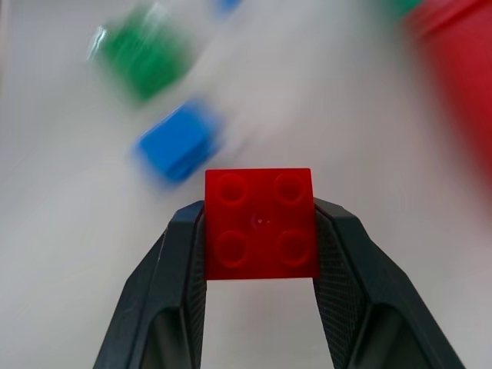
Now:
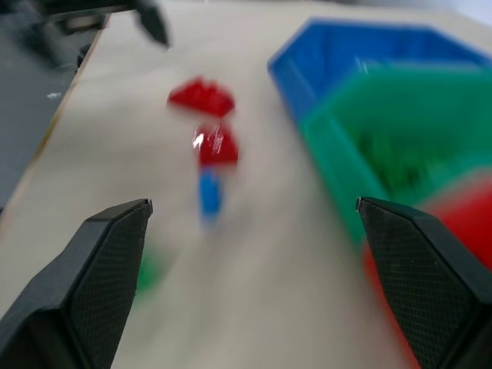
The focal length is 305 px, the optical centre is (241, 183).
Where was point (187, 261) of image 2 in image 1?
[190, 76]
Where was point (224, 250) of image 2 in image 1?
[227, 63]
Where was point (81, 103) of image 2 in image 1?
out of view
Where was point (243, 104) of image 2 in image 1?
out of view
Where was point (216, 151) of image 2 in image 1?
out of view
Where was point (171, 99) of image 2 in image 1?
out of view
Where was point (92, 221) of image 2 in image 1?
on the gripper
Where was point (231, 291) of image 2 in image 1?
[238, 99]
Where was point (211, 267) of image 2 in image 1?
[216, 79]
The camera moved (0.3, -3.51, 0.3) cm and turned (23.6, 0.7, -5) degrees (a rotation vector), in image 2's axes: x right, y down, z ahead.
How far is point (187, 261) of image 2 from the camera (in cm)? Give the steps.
Same point in image 1: (190, 76)
Lens distortion: small
Without the rotation = (190, 76) rotated by (-23.6, -0.7, 5) degrees = (193, 202)
Shift in y = 202 - 261 = -59 px
Pixels from centre = 202 - 183 = 19 px
Depth = (focal length * move down - pixels from centre * move ahead) / shift = (305 * (-3.51) - 19 * 0.3) / (-59) = (-1070.55 - 5.7) / (-59) = -1076.25 / (-59) = 18.2 cm
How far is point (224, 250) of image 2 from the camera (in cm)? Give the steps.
Same point in image 1: (227, 63)
Lens distortion: small
Without the rotation = (227, 63) rotated by (-23.6, -0.7, 5) degrees = (229, 193)
Shift in y = 193 - 250 = -57 px
Pixels from centre = 193 - 183 = 10 px
Depth = (focal length * move down - pixels from centre * move ahead) / shift = (305 * (-3.51) - 10 * 0.3) / (-57) = (-1070.55 - 3) / (-57) = -1073.55 / (-57) = 18.8 cm
